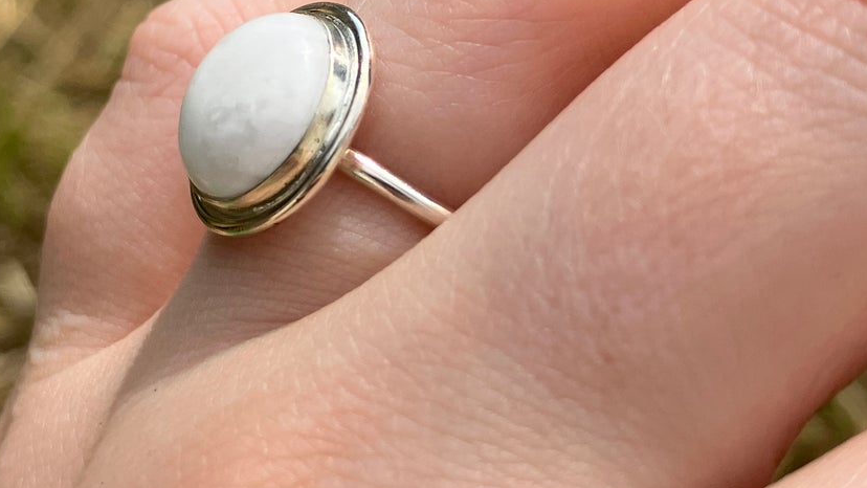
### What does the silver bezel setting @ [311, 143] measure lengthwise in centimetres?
1.3 cm

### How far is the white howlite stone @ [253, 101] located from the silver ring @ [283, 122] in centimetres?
0.2 cm

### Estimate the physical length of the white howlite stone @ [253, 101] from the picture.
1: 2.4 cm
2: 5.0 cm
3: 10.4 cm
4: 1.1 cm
4

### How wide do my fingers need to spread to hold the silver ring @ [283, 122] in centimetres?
1.6 cm

